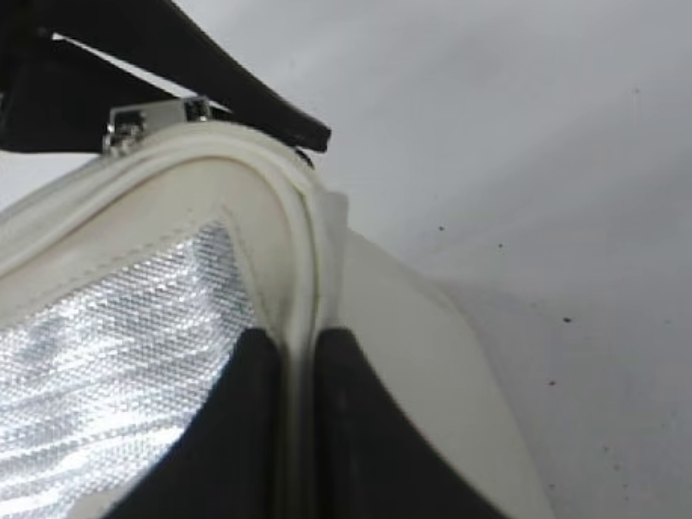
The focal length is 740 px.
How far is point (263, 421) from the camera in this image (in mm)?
90

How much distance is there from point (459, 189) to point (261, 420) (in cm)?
17.6

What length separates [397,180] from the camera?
26.4cm

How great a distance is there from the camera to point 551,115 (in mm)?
242

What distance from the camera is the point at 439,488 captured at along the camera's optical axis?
0.077 meters

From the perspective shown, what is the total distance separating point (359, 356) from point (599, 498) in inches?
5.74

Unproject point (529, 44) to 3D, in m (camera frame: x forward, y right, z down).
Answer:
(0.249, 0.061, -0.071)

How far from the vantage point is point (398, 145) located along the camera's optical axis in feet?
0.873

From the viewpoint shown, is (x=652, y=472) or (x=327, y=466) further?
(x=652, y=472)

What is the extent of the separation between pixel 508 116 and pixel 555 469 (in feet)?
0.369

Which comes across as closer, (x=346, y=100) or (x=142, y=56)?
(x=142, y=56)

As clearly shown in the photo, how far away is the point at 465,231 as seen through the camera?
0.250m

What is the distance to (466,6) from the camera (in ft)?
0.856

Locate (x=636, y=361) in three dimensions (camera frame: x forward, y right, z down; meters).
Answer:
(0.222, 0.084, 0.029)

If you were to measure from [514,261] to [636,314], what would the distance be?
0.128 ft

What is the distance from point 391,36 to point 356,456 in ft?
0.713

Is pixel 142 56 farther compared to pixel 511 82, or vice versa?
pixel 511 82

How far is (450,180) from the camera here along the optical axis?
0.255 metres

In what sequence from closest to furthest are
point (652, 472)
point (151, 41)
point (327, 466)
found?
point (327, 466) < point (151, 41) < point (652, 472)

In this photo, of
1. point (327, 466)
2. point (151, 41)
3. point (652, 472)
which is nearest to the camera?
point (327, 466)

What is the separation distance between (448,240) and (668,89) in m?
0.080

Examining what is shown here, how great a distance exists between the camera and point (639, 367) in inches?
8.73

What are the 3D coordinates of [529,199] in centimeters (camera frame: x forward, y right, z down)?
(24.2, 5.9, -1.9)
